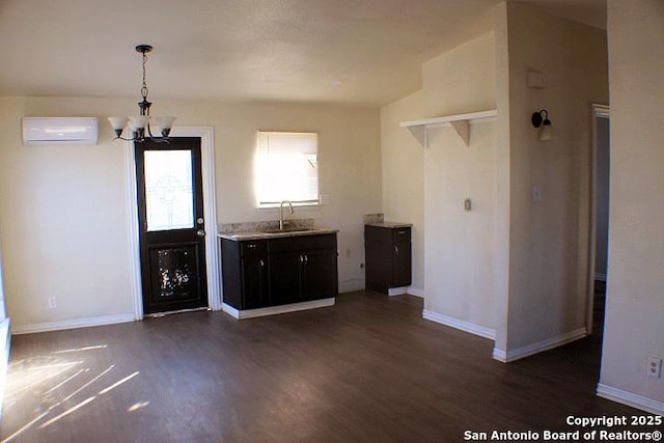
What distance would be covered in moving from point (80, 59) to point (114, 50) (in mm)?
392

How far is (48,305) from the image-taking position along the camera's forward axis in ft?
17.2

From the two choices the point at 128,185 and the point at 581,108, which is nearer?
the point at 581,108

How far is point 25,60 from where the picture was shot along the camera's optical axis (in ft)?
13.1

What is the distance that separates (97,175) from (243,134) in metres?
1.63

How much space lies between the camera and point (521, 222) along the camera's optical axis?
394 centimetres

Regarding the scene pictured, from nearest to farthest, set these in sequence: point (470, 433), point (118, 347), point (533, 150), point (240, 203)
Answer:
point (470, 433)
point (533, 150)
point (118, 347)
point (240, 203)

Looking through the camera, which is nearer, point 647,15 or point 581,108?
point 647,15

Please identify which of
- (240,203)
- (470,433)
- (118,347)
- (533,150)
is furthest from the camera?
(240,203)

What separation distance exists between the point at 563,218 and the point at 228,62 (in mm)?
3084

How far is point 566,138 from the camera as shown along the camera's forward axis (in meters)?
4.22

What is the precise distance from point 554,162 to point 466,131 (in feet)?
2.76

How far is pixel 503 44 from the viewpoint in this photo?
3.80m

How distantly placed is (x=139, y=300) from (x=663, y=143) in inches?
194

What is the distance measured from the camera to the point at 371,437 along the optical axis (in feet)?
9.50

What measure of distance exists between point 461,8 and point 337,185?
3203 mm

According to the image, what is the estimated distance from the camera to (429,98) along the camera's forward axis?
5113mm

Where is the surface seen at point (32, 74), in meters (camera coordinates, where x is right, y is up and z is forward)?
(-2.51, 1.23, 4.37)

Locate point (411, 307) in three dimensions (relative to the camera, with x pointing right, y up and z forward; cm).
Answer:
(88, -95, 577)

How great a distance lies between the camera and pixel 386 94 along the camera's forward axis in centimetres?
611

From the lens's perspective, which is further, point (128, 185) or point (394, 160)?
point (394, 160)

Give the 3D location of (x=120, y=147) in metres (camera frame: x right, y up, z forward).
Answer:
(-2.20, 0.77, 5.43)

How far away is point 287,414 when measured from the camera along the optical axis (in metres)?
3.23
